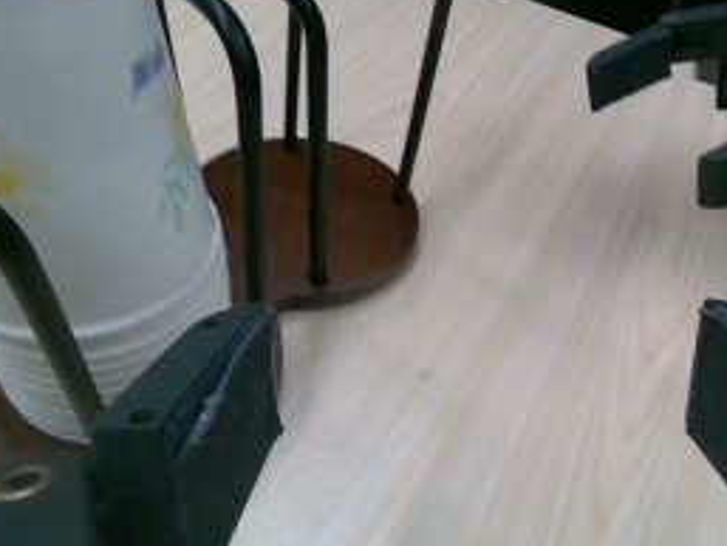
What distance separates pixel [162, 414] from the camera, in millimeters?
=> 69 mm
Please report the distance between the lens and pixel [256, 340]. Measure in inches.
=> 3.7 in
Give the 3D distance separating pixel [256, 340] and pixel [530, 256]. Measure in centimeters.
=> 22.2 cm
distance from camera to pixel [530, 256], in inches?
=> 11.5 in
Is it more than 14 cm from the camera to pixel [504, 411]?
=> yes
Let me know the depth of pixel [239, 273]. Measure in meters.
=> 0.254 m
